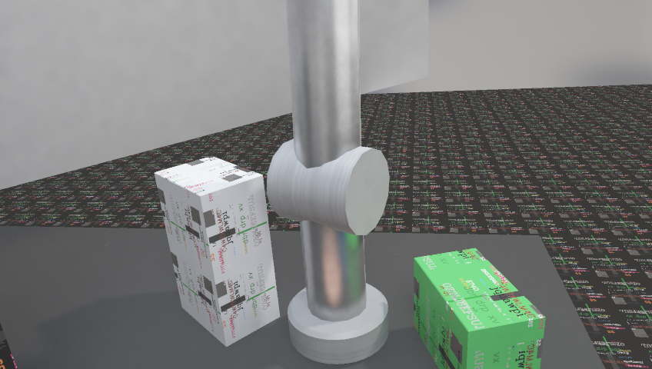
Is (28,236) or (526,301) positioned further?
(28,236)

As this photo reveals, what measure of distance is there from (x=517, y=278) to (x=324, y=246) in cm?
26.3

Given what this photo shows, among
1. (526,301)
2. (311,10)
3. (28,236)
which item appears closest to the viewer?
(311,10)

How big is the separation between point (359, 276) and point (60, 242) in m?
0.511

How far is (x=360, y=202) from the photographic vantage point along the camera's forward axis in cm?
40.3

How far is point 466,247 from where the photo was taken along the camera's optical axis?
2.081 ft

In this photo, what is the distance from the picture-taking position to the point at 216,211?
438 millimetres

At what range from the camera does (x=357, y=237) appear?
433 mm

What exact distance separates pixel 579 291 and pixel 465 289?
1.391m

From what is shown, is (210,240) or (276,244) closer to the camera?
(210,240)

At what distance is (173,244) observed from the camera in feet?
1.677

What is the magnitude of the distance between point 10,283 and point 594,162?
2774 mm

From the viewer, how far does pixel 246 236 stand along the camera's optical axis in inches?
18.38

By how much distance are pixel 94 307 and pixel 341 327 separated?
30.6cm

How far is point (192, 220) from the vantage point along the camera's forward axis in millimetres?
452

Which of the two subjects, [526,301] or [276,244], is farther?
[276,244]

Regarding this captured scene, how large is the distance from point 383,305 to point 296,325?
8.5 cm

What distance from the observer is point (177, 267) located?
520mm

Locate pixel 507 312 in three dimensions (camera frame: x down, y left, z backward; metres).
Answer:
(0.098, -0.139, -0.377)

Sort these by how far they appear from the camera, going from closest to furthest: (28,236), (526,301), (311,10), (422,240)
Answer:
(311,10), (526,301), (422,240), (28,236)

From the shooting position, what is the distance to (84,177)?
3.033m

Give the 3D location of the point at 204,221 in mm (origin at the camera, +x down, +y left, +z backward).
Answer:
(32, 107, -433)

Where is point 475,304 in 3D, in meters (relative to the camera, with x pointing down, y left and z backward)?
(0.095, -0.119, -0.390)
